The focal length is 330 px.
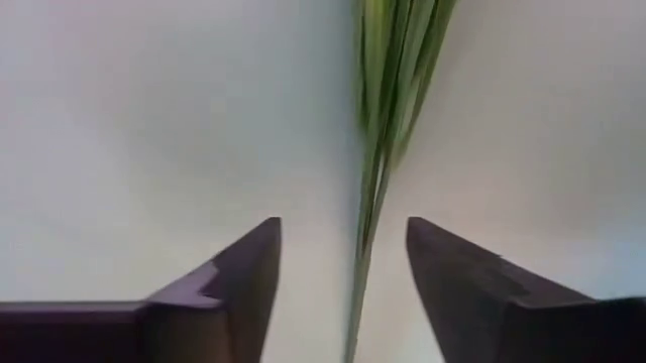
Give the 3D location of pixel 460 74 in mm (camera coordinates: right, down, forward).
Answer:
(47, -36, 111)

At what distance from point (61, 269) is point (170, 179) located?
7.5 centimetres

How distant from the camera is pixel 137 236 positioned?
14.0 centimetres

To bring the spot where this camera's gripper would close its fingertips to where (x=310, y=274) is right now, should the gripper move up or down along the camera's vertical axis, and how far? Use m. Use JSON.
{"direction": "down", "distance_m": 0.025}

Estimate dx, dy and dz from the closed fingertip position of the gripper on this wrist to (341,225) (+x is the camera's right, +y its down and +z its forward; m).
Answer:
(-0.002, 0.001, 0.027)

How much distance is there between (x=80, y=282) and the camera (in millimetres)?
151

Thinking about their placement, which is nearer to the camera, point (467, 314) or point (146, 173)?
point (467, 314)

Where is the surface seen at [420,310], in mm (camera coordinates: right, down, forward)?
(47, 62, 154)

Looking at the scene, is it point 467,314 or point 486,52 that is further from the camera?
point 486,52

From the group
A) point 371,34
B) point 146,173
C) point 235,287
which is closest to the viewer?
point 235,287

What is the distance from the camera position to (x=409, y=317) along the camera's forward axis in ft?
0.517

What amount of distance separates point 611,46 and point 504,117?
0.124 ft

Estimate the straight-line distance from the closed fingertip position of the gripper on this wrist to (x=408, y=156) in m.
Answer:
0.036

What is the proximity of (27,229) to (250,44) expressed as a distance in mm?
126

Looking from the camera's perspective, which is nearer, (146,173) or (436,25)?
(436,25)

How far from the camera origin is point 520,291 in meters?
0.061

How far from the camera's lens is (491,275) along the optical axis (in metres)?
0.068

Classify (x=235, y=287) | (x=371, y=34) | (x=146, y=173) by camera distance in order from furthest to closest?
(x=146, y=173)
(x=371, y=34)
(x=235, y=287)

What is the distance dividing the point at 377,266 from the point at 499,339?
8.2cm

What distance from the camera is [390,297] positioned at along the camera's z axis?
15.3 cm

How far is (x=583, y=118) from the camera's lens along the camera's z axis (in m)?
0.116

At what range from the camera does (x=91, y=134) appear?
4.76 inches

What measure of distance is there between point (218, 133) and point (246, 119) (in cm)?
1.2

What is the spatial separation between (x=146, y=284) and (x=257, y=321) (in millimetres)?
102

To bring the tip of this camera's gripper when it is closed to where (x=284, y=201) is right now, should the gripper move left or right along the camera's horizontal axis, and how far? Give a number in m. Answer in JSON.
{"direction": "left", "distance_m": 0.026}

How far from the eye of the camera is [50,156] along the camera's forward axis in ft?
0.409

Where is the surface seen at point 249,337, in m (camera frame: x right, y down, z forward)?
(-0.015, 0.034, 0.070)
